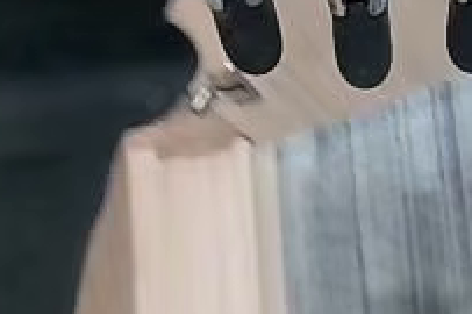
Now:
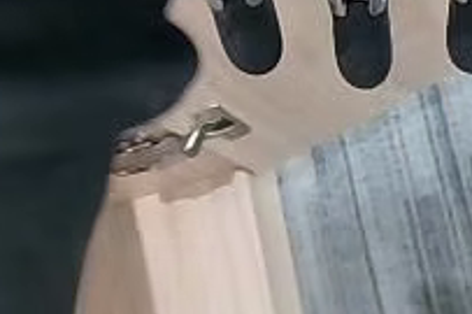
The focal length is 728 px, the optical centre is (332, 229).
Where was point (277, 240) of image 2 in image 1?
[270, 219]
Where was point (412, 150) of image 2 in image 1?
[417, 144]
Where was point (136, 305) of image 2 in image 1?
[116, 265]
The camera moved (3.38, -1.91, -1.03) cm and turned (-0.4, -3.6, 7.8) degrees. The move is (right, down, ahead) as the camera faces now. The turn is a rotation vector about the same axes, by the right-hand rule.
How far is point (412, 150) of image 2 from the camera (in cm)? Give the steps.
In image 1: (417, 144)
Lens distortion: small
Without the rotation = (417, 144) rotated by (0.4, 3.6, -7.8) degrees = (451, 124)
Shift in x = 451 − 412 = 39 px
Pixels from centre = 451 − 332 = 119 px
Depth = (focal length × move right − pixels from centre × move ahead) / shift = (728 × 3.38 − 119 × (-1.03)) / 39 = (2460.64 − (-122.57)) / 39 = 2583.21 / 39 = 66.2 cm
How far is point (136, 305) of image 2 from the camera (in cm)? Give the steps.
In image 1: (116, 265)
Lens distortion: small
Without the rotation = (116, 265) rotated by (0.4, 3.6, -7.8) degrees = (171, 285)
Shift in x = 171 − 136 = 35 px
Pixels from centre = 171 − 332 = -161 px
Depth = (focal length × move right − pixels from centre × move ahead) / shift = (728 × 3.38 − (-161) × (-1.03)) / 35 = (2460.64 − 165.83) / 35 = 2294.81 / 35 = 65.6 cm
